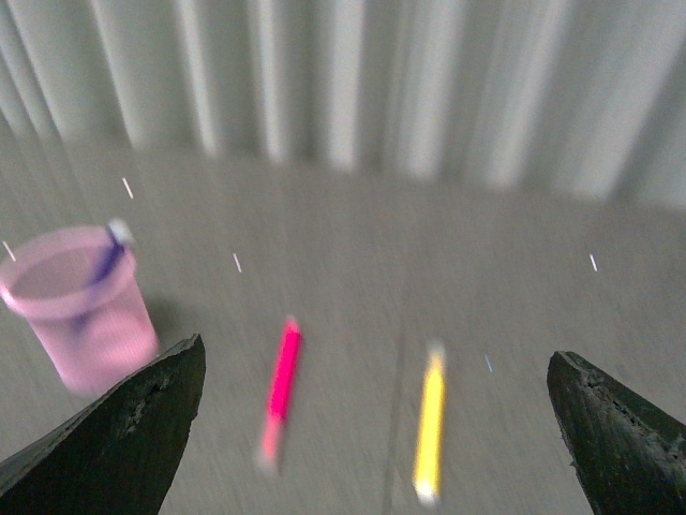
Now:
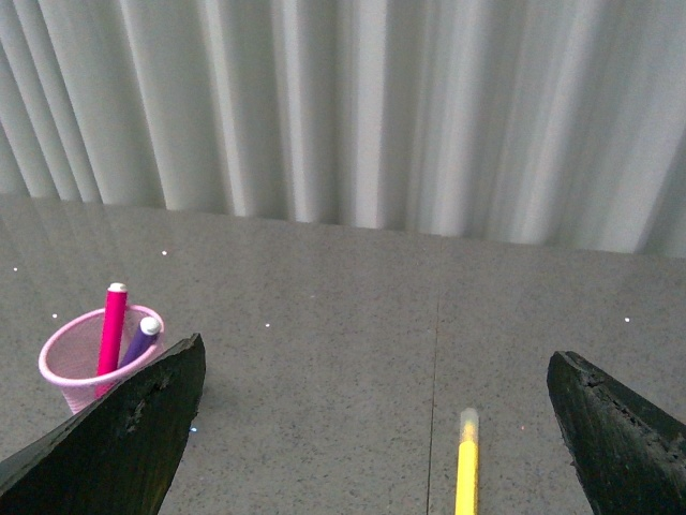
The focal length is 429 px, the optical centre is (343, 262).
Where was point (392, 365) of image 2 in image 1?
[363, 301]
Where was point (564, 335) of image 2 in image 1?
[532, 276]
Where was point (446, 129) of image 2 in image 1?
[427, 64]
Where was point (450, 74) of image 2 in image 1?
[434, 2]
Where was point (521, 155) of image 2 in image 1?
[502, 95]
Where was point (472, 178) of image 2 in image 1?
[451, 118]
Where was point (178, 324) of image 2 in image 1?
[144, 258]
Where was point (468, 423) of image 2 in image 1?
[436, 356]
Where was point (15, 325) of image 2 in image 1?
out of view
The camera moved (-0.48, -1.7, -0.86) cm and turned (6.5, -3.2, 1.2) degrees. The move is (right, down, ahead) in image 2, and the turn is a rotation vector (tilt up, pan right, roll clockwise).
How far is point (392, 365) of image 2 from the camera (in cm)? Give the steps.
Same point in image 1: (363, 301)
Lens distortion: small
With the camera's turn undone = (363, 301) rotated by (-6.5, 3.2, -1.2) degrees = (389, 350)
Parallax in y = 350 - 365 = -15 px
Pixels from centre = 350 - 262 = 88 px
Depth = (focal length * move down - pixels from centre * move ahead) / parallax = (429 * (-1.7) - 88 * (-0.86)) / (-15) = (-729.3 - (-75.68)) / (-15) = -653.62 / (-15) = 43.6 cm
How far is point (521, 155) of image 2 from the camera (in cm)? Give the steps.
Same point in image 1: (502, 95)
Lens distortion: small
With the camera's turn undone = (502, 95) rotated by (-6.5, 3.2, -1.2) degrees = (520, 142)
Parallax in y = 142 - 155 = -13 px
Pixels from centre = 142 - 262 = -120 px
Depth = (focal length * move down - pixels from centre * move ahead) / parallax = (429 * (-1.7) - (-120) * (-0.86)) / (-13) = (-729.3 - 103.2) / (-13) = -832.5 / (-13) = 64.0 cm
